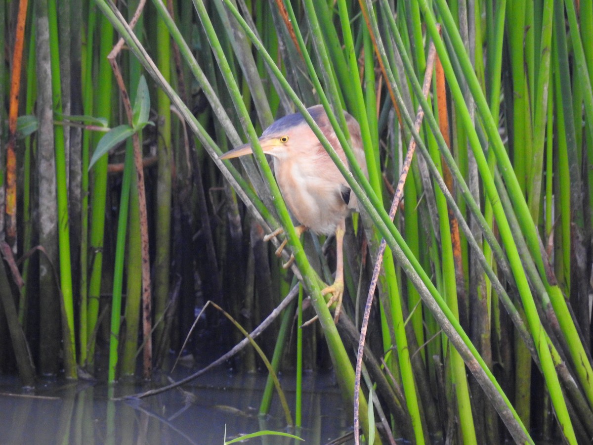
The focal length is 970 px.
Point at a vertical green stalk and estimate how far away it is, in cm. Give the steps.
Location: (99, 181)
Opposite edges: (92, 364), (106, 18)
Apparent span = √((106 − 92)² + (364 − 18)²) = 346 px
Real span ≈ 33.6 cm
Distance = focal length × real span / apparent span = 970 × 33.6 / 346 = 94.2 cm
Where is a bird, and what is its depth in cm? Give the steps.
Location: (312, 180)
Opposite edges: (293, 113), (337, 320)
Apparent span = √((337 − 293)² + (320 − 113)²) = 212 px
Real span ≈ 18.3 cm
Distance = focal length × real span / apparent span = 970 × 18.3 / 212 = 83.7 cm
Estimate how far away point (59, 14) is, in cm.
89.0
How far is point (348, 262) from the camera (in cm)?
83.1
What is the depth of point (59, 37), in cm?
90.3
